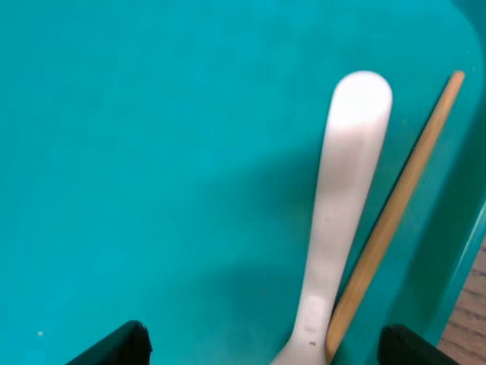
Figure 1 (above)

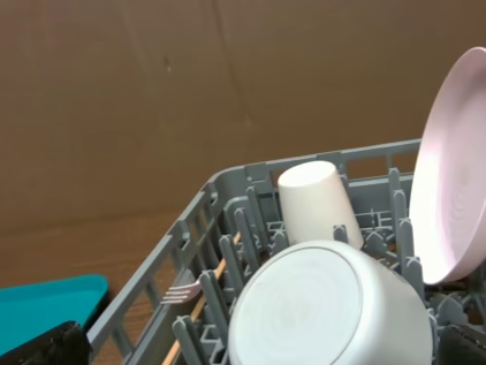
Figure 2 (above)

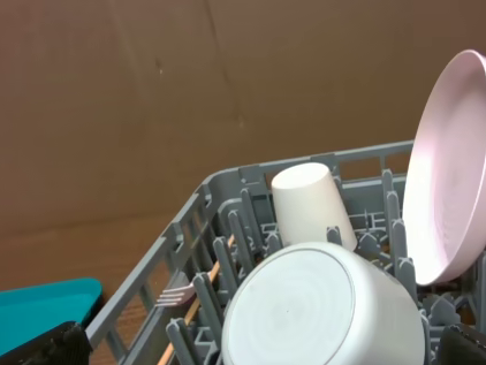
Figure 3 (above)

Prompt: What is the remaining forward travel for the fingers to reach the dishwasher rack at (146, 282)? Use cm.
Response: 19.1 cm.

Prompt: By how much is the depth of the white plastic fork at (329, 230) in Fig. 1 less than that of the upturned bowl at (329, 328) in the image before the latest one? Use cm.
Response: 4.6 cm.

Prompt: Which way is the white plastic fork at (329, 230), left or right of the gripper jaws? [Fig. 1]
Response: Right.

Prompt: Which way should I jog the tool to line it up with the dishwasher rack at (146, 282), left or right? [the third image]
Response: Left.

